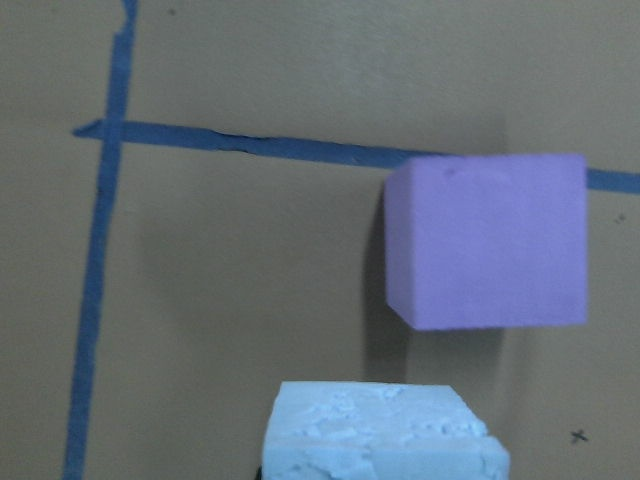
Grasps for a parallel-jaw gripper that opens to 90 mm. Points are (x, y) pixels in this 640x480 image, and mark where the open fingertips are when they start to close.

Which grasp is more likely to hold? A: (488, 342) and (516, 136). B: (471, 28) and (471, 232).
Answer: A

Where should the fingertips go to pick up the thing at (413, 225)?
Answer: [[457, 341], [470, 138]]

